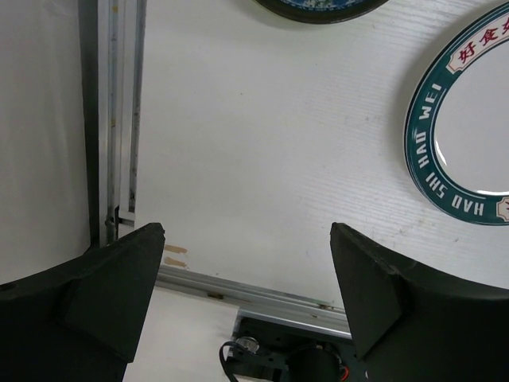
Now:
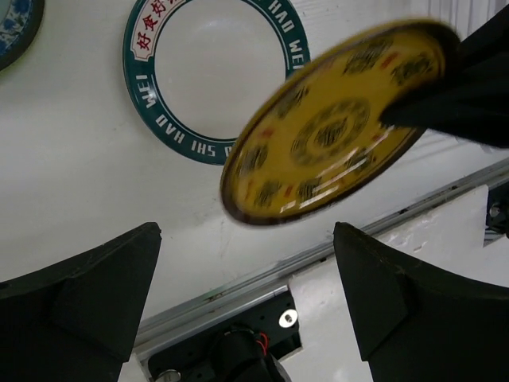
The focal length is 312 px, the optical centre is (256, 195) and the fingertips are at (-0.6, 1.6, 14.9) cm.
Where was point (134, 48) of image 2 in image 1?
[454, 55]
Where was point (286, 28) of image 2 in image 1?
out of view
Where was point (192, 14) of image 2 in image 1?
out of view
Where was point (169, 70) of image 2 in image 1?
[463, 93]
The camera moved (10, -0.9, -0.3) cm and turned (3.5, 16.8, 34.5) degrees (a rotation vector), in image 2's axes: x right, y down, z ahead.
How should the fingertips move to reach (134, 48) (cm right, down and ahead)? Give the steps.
Match in image 1: (454, 55)
Lens distortion: small
Without the rotation = (454, 55) rotated by (-3.5, -16.8, -34.5) degrees = (253, 35)
Disparity in x = 253 - 134 = 119 px
Pixels from centre = 253 - 256 = -3 px
Depth = (focal length × move right - pixels from centre × move ahead) / disparity = (312 × 10 - (-3) × (-0.3)) / 119 = (3120 - 0.9) / 119 = 3119.1 / 119 = 26.2 cm
Right of the camera ≈ -10.4 cm
Down from the camera ≈ -12.5 cm
Offset = (right, down, depth) - fingertips = (-10.4, -12.5, 26.2) - (-0.6, 1.6, 14.9) = (-9.8, -14.1, 11.3) cm
Would closing now pinch that exact spot? no
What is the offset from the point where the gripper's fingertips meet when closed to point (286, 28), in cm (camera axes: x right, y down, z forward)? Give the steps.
Match in image 1: out of view, so can't triangulate
Depth by eye ≈ 30.7 cm
Right of the camera ≈ 3.0 cm
Down from the camera ≈ -16.6 cm
Offset = (right, down, depth) - fingertips = (3.0, -16.6, 30.7) - (-0.6, 1.6, 14.9) = (3.6, -18.2, 15.8) cm
Would closing now pinch that exact spot? no
